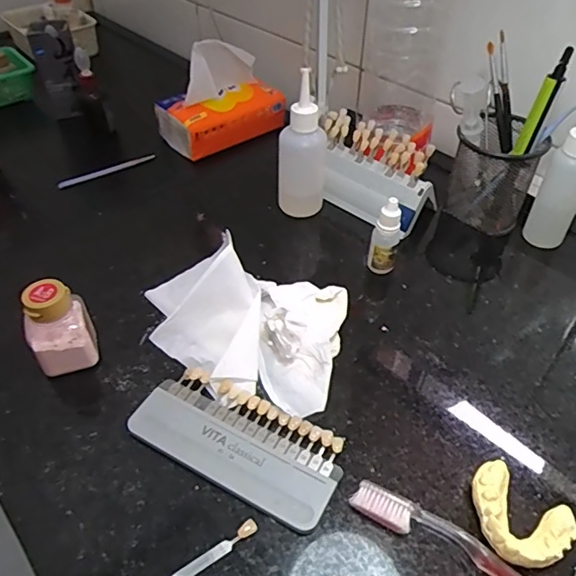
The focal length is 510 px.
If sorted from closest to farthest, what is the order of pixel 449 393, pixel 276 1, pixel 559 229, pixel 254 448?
1. pixel 254 448
2. pixel 449 393
3. pixel 559 229
4. pixel 276 1

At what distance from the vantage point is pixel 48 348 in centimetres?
37.8

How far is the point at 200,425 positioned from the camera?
358mm

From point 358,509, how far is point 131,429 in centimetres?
16.4

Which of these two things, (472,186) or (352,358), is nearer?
(352,358)

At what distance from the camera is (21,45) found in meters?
1.17

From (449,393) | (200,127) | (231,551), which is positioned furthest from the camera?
(200,127)

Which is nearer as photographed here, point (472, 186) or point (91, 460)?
point (91, 460)

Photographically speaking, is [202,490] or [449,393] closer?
[202,490]

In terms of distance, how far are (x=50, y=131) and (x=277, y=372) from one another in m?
0.73

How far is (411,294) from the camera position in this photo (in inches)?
18.24

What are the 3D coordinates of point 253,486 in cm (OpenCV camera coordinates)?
(-2.3, 12.8, 32.9)

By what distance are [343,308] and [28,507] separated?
265 millimetres

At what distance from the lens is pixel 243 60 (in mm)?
750

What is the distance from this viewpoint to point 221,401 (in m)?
0.38

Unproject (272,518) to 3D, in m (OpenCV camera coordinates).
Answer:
(-0.010, 0.144, 0.317)

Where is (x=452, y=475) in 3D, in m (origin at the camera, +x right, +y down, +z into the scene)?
(0.110, 0.125, 0.340)

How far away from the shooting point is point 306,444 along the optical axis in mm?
351

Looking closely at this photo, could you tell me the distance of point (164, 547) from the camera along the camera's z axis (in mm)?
307

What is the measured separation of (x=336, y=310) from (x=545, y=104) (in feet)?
0.89

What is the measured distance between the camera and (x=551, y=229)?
528 mm

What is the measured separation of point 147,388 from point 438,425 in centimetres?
21.7

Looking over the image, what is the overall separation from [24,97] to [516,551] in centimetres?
100.8
